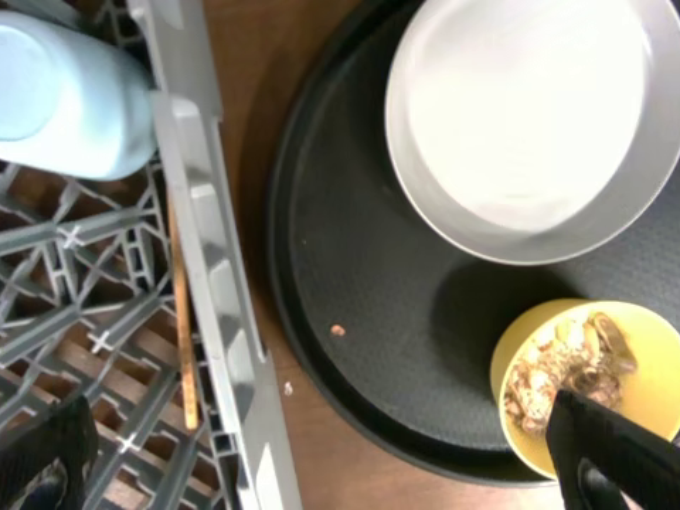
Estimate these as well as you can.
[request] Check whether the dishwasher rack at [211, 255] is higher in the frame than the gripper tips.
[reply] Yes.
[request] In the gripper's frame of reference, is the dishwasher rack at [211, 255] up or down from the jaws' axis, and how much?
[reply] Shift 1.0 in down.
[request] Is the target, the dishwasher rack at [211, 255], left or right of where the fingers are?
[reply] Left.
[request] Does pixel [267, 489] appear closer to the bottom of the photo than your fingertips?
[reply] Yes.
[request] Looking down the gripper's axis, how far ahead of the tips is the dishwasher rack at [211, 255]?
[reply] 5.1 in along the approach axis.
